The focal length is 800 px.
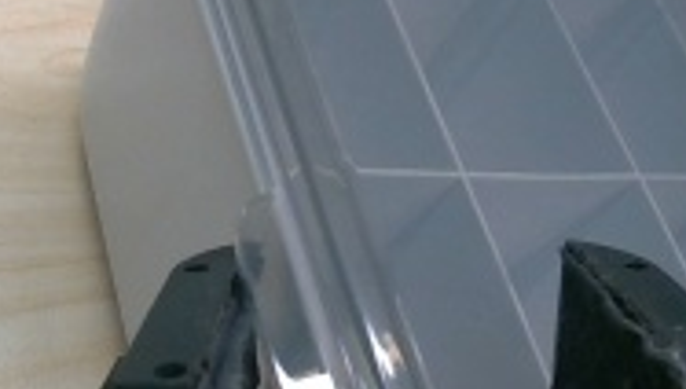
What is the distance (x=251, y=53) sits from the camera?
9.6 cm

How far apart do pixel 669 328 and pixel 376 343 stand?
29mm

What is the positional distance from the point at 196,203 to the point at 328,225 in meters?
0.04

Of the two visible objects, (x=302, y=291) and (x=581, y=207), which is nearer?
(x=302, y=291)

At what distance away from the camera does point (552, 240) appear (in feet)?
0.61

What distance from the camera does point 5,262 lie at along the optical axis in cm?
16.6

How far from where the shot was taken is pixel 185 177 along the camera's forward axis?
129mm

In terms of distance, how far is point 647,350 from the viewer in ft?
0.25

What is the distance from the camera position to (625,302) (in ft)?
0.28

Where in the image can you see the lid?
[669,100]

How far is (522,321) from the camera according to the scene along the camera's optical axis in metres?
0.17

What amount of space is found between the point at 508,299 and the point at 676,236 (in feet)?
0.21

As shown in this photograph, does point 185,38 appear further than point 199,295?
Yes

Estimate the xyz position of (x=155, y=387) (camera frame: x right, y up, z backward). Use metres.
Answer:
(-0.017, -0.017, -0.071)

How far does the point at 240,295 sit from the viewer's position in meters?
0.09

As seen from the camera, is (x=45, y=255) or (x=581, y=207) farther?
(x=581, y=207)

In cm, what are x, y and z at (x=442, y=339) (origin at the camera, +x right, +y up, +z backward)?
(2.0, -3.0, -16.2)

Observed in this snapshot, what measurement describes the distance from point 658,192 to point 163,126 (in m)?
0.14
